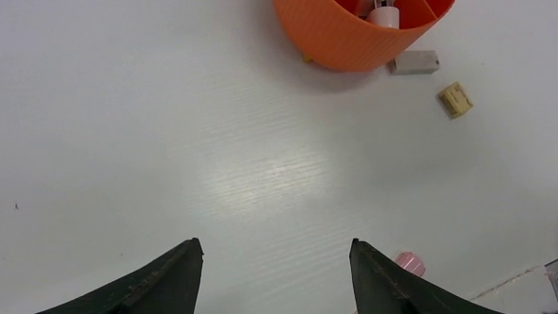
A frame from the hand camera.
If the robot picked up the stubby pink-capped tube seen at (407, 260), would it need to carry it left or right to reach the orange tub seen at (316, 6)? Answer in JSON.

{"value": "left"}

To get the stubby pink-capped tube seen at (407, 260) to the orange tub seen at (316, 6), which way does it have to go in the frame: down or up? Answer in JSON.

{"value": "up"}

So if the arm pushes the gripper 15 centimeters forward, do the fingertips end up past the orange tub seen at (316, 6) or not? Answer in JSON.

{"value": false}

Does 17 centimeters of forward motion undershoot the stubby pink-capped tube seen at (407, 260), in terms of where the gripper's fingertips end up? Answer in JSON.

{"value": false}

